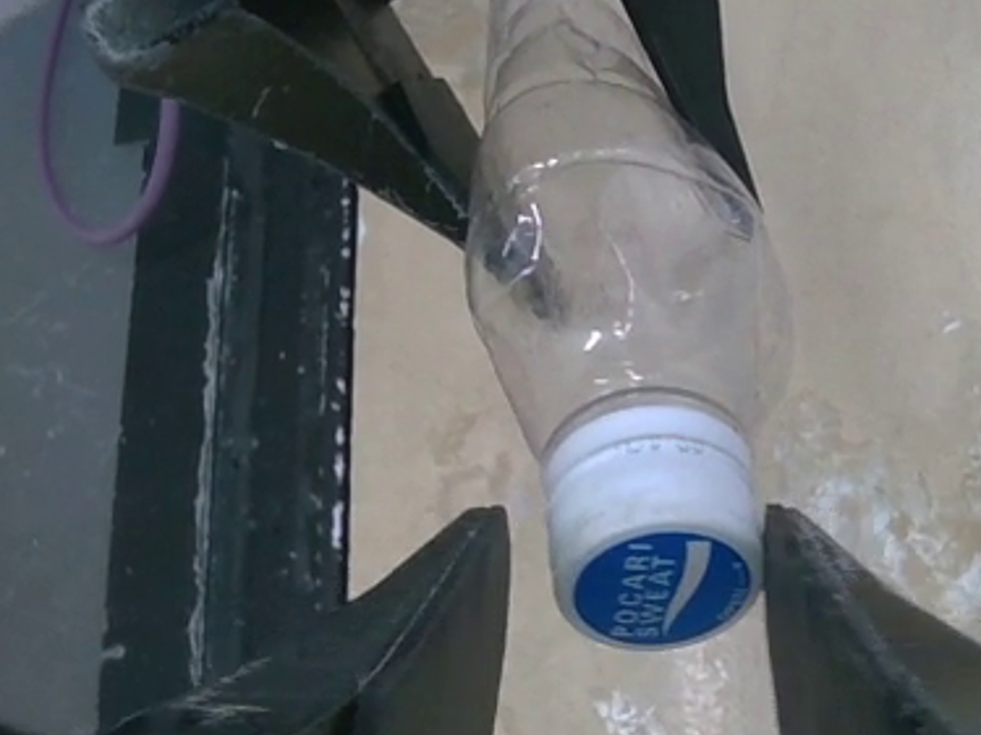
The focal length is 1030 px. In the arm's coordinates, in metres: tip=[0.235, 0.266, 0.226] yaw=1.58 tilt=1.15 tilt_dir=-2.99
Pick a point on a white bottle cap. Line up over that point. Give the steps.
White bottle cap: at (655, 511)
Going straight down, the gripper lands at: (633, 531)
Gap right in the image ≈ 0.007 m
Gap up in the image ≈ 0.001 m
Image right, in the arm's axes = (cos(yaw), sin(yaw)) = (cos(1.58), sin(1.58)) = (-0.009, 1.000)
Image up, in the arm's axes = (-sin(yaw), cos(yaw)) = (-1.000, -0.009)
Move = gap right × image right + gap up × image up = 0.007 × (-0.009, 1.000) + 0.001 × (-1.000, -0.009) = (-0.001, 0.007) m
New position = tip + move = (0.235, 0.266) + (-0.001, 0.007) = (0.234, 0.273) m
Length of the move = √((-0.001)² + 0.007²) = 0.007 m
Lined up before moving (within 0.02 m)? 0.007 < 0.02, so yes
